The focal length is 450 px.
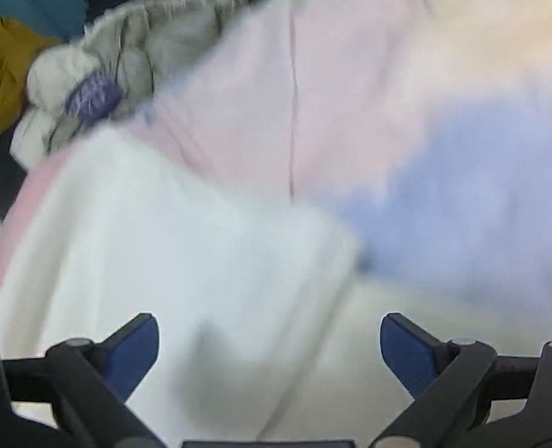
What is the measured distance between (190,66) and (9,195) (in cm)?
42.9

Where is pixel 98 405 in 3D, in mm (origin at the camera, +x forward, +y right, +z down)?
(65, -29, 30)

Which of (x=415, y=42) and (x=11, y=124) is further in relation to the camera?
(x=11, y=124)

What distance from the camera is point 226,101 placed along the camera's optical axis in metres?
0.298

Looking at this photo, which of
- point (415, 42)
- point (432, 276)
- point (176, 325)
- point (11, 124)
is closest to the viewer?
point (432, 276)

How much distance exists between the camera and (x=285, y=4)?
0.336 meters

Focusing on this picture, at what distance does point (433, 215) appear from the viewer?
188mm

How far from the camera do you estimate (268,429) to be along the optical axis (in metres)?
0.168

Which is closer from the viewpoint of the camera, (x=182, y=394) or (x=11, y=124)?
(x=182, y=394)

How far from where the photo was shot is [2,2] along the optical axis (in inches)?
38.67

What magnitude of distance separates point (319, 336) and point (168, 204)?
117mm

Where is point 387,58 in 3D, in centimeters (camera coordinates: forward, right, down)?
(25.0, 6.7, -10.0)

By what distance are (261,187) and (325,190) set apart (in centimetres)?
3.7

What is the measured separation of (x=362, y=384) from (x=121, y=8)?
0.871 meters

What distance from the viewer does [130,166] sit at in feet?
0.854

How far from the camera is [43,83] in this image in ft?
2.395

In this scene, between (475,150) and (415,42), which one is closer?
(475,150)

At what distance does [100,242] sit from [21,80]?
0.708 metres

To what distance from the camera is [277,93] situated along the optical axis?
10.98 inches

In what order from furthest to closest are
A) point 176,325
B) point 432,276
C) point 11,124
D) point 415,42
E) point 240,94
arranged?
1. point 11,124
2. point 240,94
3. point 415,42
4. point 176,325
5. point 432,276

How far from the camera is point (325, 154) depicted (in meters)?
0.234

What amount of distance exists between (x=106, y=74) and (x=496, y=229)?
0.755m

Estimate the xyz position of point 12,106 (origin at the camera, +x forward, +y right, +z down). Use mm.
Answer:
(772, -535, -241)
